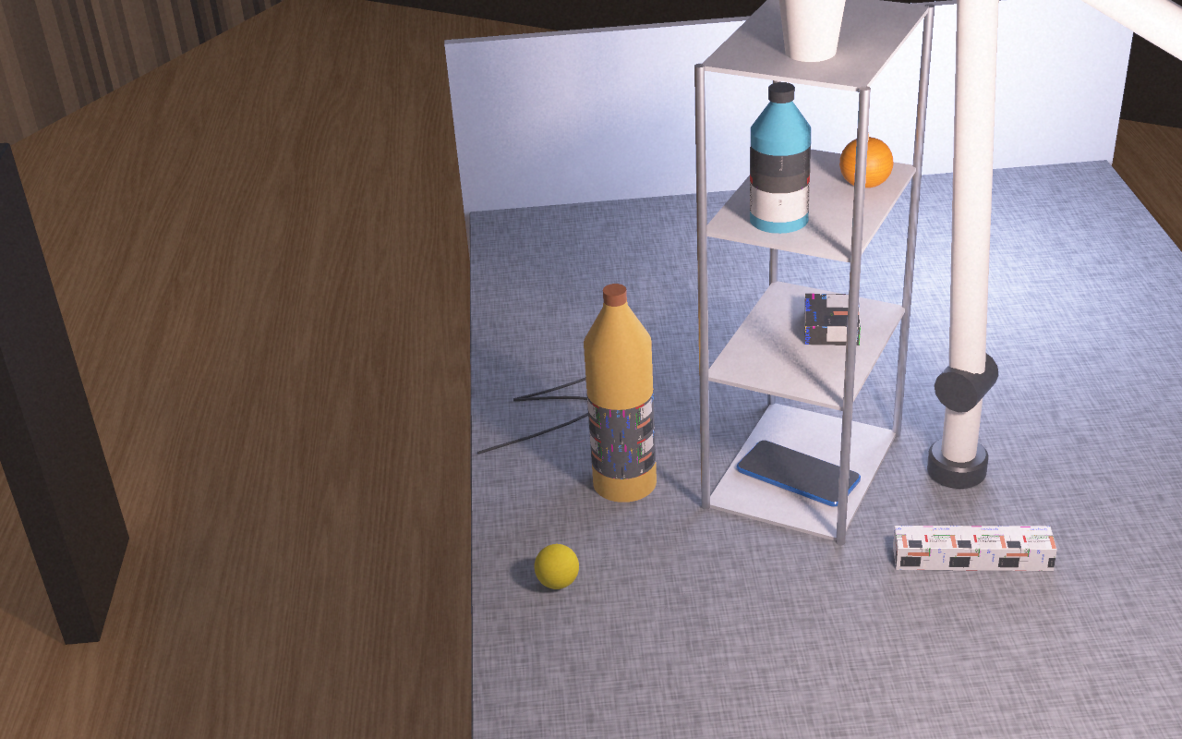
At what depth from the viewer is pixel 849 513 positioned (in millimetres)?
1945

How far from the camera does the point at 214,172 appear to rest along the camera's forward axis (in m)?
4.738

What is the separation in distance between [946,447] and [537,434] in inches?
22.72

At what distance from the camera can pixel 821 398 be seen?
5.926 feet

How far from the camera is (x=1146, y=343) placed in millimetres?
2244

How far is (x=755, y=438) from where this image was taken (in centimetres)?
209.1

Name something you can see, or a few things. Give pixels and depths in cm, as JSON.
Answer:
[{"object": "ball", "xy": [556, 566], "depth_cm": 182.8}]

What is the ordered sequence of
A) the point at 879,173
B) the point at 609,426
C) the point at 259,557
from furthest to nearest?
the point at 259,557 → the point at 609,426 → the point at 879,173

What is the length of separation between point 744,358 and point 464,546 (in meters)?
1.410

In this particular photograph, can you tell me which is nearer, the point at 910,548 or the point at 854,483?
the point at 910,548

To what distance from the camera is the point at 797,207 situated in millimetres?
1714

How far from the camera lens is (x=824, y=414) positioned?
2.139 metres

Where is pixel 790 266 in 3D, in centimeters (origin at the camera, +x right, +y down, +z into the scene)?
(33.9, -17.4, 249.0)

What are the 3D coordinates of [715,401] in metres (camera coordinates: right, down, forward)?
(0.184, 0.047, 2.180)

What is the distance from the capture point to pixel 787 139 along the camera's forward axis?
1.662m

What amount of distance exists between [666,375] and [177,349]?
202.5 cm

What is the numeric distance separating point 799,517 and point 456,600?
124.0 centimetres
